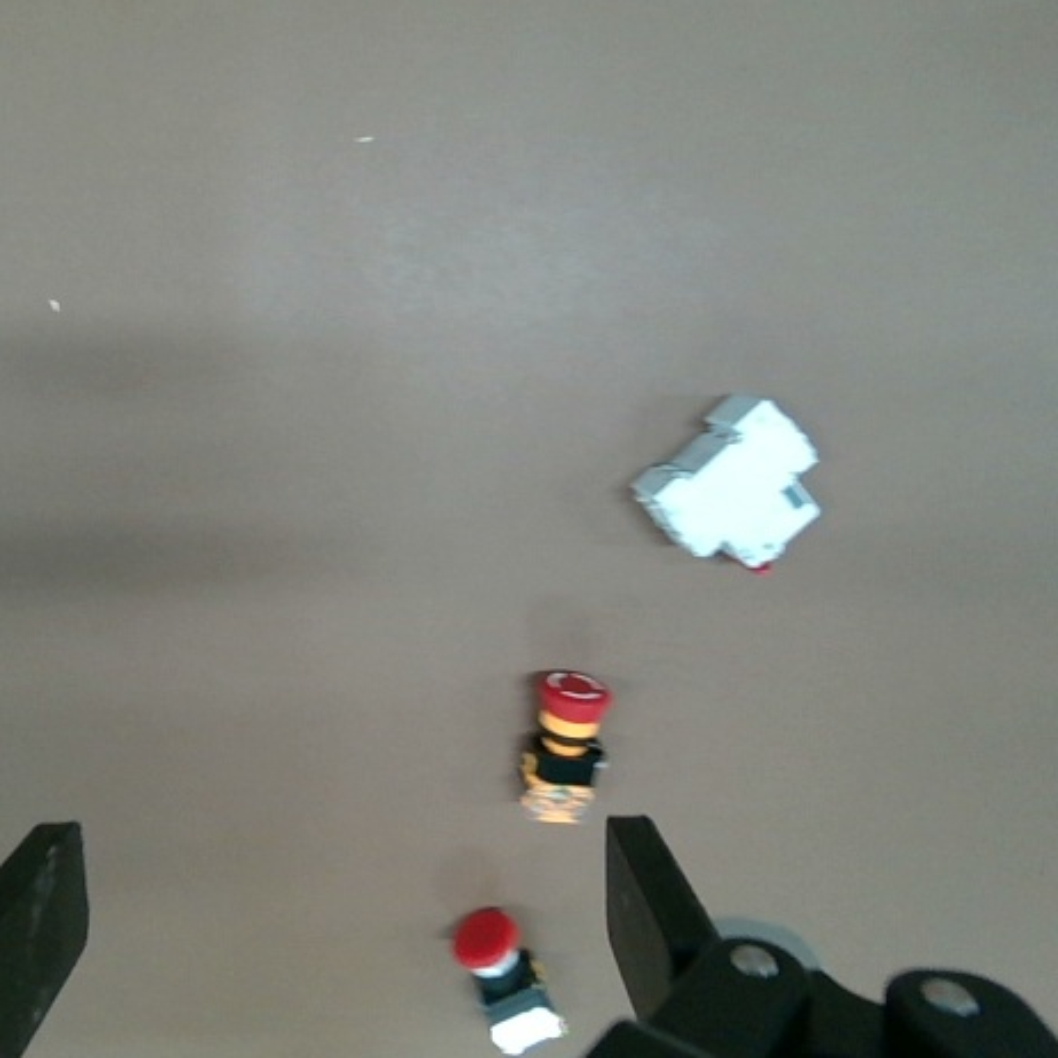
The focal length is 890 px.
### If a vertical line is drawn on the image halfway between the red push button located at <502, 972> and the white breaker, is the white breaker to its left or right?
Right.

### On which side should I place a label so it sits over the white breaker, right or left?
Right.

### If y coordinates were measured upward from the bottom edge of the photo, which of the yellow-red button located at <564, 745> or the white breaker would have the smaller y?
The yellow-red button.

### Scanning upward from the bottom edge of the image, which of the yellow-red button located at <564, 745> or the white breaker do you hit last?
The white breaker.

